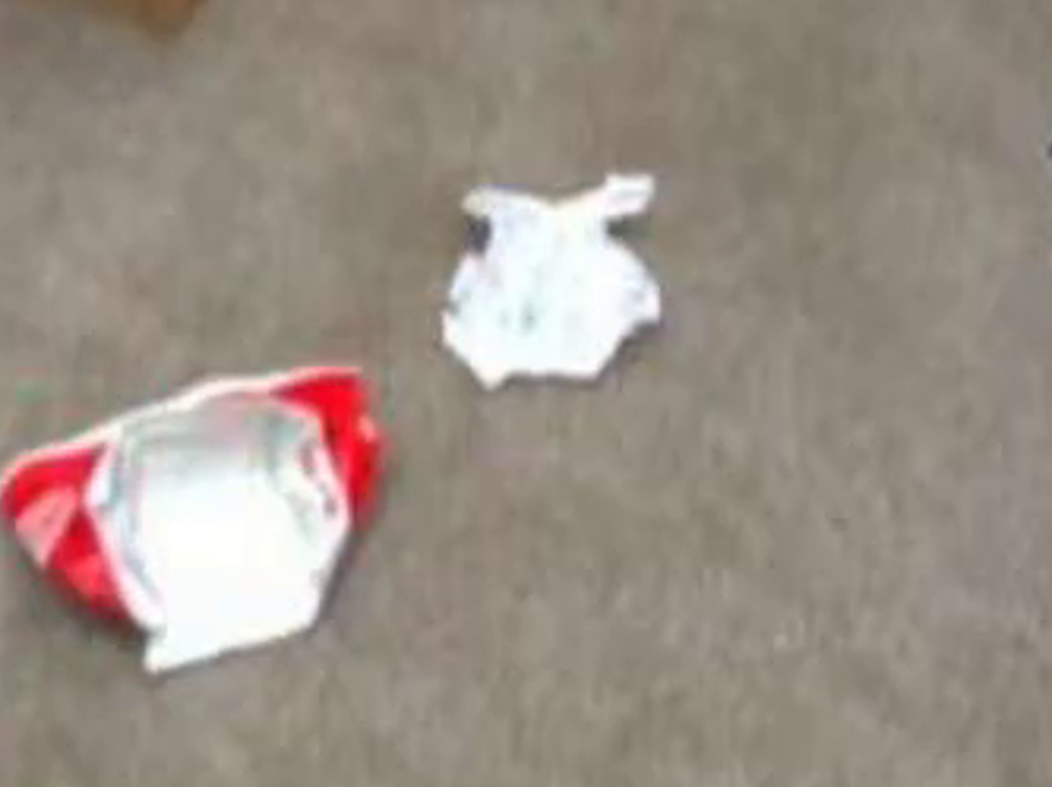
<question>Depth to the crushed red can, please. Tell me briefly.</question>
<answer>I'd estimate 607 millimetres.</answer>
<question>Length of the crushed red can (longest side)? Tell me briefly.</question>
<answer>Roughly 135 millimetres at its longest.</answer>
